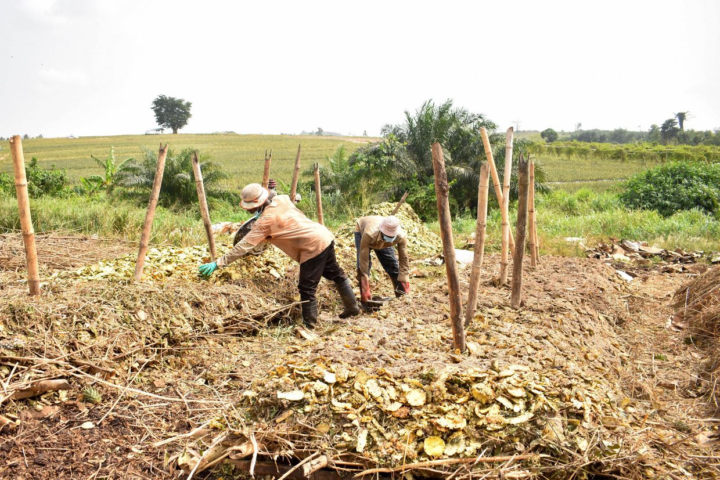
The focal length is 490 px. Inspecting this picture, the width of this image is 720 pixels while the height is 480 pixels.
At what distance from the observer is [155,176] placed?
4926 mm

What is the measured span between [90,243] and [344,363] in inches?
232

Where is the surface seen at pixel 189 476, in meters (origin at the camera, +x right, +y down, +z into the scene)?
(-0.91, 1.27, 2.64)

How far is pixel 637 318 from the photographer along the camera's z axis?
5.57 meters

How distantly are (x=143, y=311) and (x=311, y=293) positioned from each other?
160cm

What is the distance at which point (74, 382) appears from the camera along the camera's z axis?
3625 millimetres

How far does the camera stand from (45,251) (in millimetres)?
6629

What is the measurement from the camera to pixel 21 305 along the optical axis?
3883 mm

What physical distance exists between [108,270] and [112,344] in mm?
1818

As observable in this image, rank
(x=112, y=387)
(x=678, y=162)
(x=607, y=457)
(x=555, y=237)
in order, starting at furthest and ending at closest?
(x=678, y=162) > (x=555, y=237) > (x=112, y=387) > (x=607, y=457)

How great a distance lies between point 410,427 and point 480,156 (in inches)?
442

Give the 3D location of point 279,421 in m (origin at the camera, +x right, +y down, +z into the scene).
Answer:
(-0.47, 1.07, 2.91)

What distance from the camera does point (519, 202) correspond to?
167 inches

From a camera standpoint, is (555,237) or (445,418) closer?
(445,418)

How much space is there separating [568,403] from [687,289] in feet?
13.1

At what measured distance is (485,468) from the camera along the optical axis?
260 cm

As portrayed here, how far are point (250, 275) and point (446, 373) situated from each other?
3214 mm

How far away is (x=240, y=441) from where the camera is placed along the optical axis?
2.87 meters

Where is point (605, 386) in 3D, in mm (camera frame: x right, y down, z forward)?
(1612, 965, 3242)

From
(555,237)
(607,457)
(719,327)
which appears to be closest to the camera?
(607,457)

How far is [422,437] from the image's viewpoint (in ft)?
8.98

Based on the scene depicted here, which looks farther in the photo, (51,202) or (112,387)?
(51,202)

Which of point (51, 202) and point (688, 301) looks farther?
point (51, 202)
